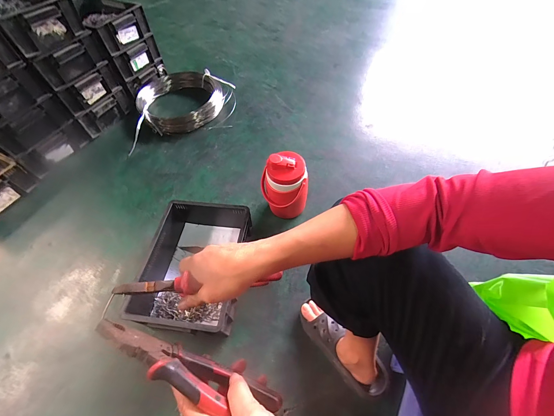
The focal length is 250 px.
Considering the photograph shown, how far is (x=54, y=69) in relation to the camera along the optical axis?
85.8 cm

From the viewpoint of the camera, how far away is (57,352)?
2.126 feet

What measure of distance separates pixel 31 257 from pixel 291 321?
0.825 metres

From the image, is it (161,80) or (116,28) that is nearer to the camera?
(116,28)

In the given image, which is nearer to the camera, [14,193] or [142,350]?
[142,350]

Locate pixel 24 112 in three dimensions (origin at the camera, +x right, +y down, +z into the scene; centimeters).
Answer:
(-83.6, -31.4, 84.2)

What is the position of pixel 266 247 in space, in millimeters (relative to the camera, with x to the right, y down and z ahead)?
(-11, 43, 277)

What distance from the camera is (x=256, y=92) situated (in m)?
1.256

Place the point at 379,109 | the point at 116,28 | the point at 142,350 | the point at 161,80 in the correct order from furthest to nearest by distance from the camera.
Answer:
the point at 379,109 > the point at 161,80 > the point at 116,28 > the point at 142,350

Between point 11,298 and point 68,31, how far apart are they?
0.864 metres

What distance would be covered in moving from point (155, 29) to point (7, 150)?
120.1 centimetres

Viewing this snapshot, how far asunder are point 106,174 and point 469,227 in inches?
45.20

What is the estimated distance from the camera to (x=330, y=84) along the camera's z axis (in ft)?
4.457

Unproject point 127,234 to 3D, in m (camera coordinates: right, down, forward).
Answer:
(-0.491, 0.085, 0.834)

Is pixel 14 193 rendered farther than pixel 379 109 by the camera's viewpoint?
No

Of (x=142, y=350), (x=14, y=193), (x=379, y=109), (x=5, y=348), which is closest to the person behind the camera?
(x=142, y=350)

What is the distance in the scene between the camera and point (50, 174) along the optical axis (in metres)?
0.993

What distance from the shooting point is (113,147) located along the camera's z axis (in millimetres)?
1071

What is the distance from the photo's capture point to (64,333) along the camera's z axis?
0.669 m

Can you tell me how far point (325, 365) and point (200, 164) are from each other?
77.6 cm

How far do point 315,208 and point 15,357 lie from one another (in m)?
0.907

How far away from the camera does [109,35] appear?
3.186ft

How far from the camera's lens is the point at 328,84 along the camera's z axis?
4.442 ft
